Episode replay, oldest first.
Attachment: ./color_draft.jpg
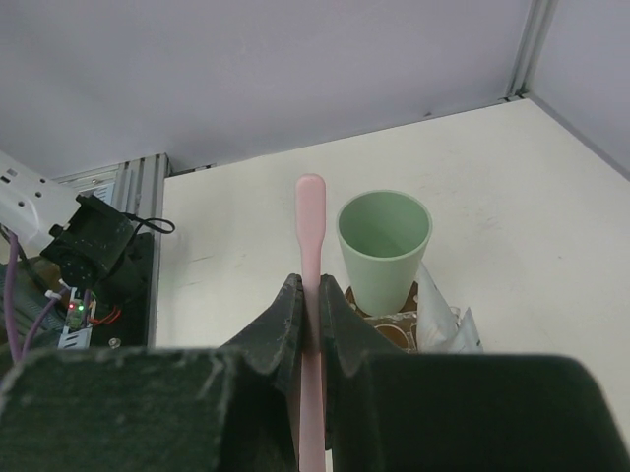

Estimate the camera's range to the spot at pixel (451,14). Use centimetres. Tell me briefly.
Approximately 66 centimetres.
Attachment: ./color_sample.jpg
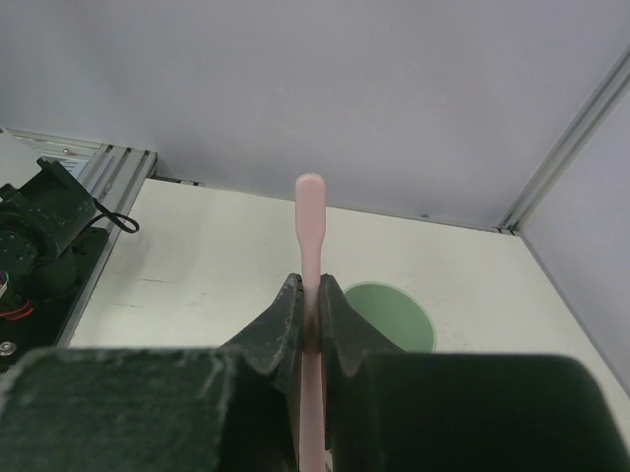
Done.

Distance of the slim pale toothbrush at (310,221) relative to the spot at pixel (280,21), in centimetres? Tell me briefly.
Roughly 52 centimetres.
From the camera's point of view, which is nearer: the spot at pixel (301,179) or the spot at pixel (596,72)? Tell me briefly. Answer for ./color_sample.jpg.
Going with the spot at pixel (301,179).
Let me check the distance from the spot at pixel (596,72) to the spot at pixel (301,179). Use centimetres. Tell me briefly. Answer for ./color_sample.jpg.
About 73 centimetres, straight-line.
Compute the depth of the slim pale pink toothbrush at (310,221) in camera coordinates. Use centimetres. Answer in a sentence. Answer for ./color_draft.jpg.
The slim pale pink toothbrush at (310,221) sits about 12 centimetres away.
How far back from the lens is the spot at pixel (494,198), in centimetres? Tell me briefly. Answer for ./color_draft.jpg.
Roughly 57 centimetres from the viewpoint.
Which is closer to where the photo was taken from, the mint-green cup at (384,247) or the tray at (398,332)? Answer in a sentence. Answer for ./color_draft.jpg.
That's the tray.
